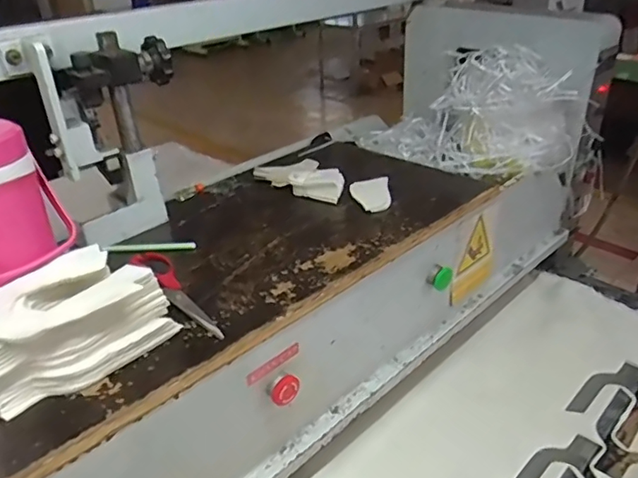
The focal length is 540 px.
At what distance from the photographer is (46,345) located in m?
0.522

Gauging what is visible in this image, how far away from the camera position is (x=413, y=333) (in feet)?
2.863

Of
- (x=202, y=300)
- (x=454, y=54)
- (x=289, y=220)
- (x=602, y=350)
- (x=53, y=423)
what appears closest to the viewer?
(x=53, y=423)

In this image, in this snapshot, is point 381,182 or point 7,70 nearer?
point 7,70

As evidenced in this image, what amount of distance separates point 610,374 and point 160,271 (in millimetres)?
743

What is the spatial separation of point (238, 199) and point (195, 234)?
12.4cm

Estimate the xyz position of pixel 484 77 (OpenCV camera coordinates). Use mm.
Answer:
(320, -313, 1036)

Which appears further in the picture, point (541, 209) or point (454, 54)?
point (454, 54)

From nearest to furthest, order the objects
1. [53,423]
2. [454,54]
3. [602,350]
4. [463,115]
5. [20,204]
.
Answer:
[53,423] < [20,204] < [602,350] < [463,115] < [454,54]

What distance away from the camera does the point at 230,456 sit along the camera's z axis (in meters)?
0.709

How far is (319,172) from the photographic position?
0.949 metres

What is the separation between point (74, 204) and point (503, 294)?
31.33 inches

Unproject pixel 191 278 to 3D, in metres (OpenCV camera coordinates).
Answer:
(-0.169, 0.052, 0.717)

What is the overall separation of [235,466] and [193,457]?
0.056 metres

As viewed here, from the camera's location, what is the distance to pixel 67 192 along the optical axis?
927mm

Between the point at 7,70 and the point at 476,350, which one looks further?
the point at 476,350

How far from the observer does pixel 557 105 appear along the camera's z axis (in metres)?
0.991

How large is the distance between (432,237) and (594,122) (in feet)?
1.730

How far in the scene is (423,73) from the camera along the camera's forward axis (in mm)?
1303

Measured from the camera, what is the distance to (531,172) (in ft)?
3.136

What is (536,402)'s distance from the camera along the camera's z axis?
926mm

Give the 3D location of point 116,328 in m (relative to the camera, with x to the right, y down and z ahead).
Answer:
(-0.213, 0.095, 0.572)

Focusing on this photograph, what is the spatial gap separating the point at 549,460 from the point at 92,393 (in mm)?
629
